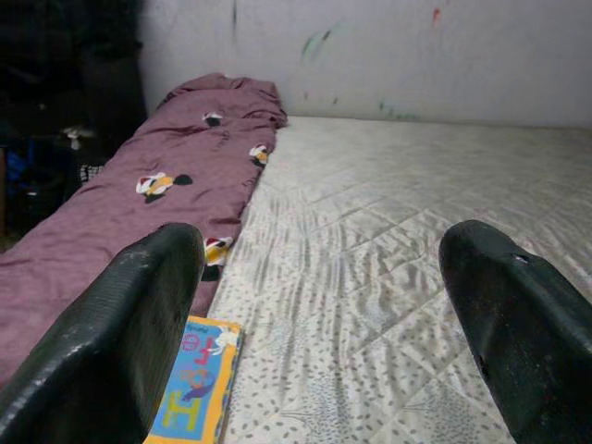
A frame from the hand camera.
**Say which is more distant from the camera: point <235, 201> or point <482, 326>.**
point <235, 201>

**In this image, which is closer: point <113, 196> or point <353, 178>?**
point <113, 196>

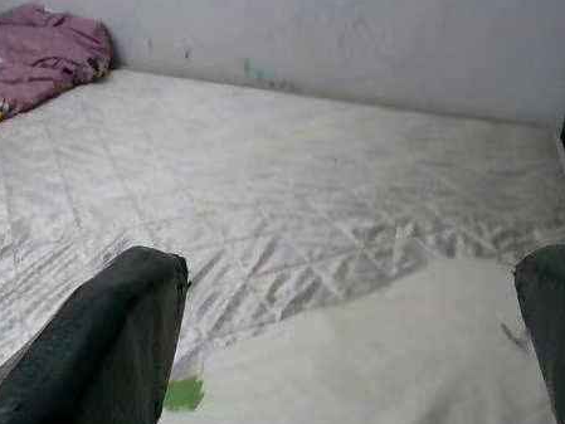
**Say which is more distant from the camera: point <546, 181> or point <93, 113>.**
point <93, 113>

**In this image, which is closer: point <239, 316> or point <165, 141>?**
point <239, 316>

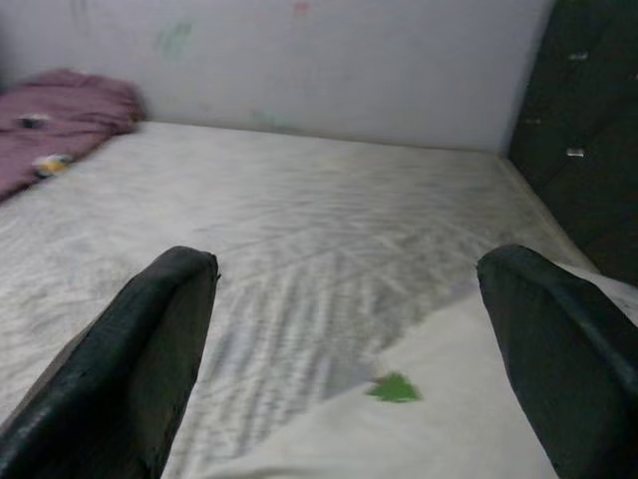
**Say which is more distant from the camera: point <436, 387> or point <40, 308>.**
point <40, 308>

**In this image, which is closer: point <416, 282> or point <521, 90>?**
point <416, 282>

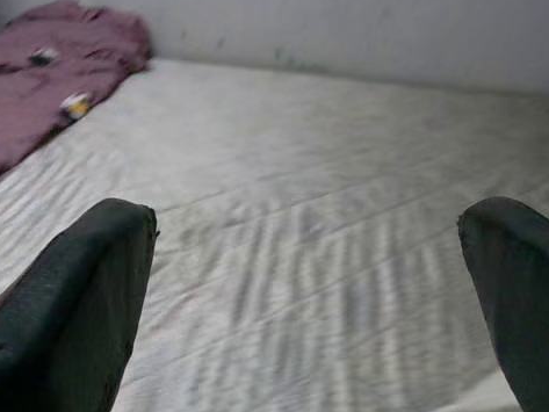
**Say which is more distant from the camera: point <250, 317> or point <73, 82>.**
point <73, 82>

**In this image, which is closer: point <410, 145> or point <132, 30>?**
point <410, 145>

